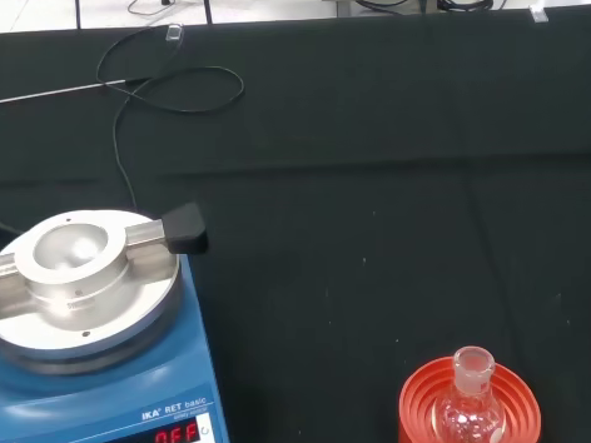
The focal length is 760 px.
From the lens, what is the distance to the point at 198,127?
87.0 cm

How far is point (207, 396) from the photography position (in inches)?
21.03

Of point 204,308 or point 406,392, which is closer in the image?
point 406,392

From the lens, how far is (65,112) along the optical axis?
90.4 cm

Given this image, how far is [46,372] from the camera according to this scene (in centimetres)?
54.1

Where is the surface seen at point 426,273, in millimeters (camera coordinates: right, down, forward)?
(117, 47, 680)

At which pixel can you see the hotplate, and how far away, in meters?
(87, 396), 0.534 meters

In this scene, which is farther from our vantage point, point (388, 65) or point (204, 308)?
point (388, 65)

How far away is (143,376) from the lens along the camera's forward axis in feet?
1.783

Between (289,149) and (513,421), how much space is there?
408 millimetres

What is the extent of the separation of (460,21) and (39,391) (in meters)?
0.742

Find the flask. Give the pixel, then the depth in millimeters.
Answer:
(468, 409), 502 millimeters

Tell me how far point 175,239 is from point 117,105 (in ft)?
1.313

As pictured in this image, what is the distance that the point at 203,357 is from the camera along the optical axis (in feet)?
1.815

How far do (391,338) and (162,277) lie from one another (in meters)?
0.193

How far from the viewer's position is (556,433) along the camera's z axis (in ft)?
1.819

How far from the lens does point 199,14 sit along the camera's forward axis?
266.3 cm

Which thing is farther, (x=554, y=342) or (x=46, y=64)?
(x=46, y=64)

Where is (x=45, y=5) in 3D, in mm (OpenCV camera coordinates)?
(-877, -764, 2749)
